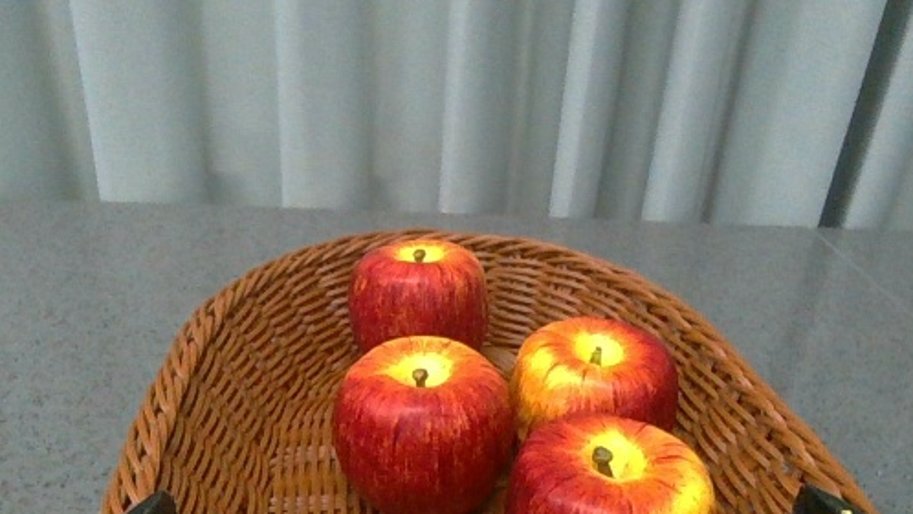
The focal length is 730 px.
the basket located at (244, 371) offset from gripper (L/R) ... left by 8.4 centimeters
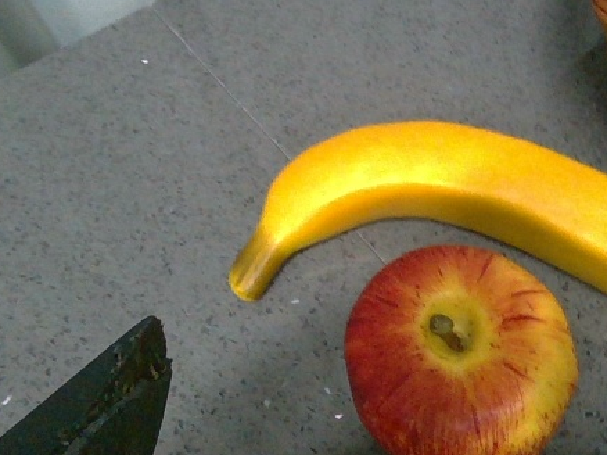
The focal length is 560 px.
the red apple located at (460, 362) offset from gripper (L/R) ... right by 2.5 centimeters
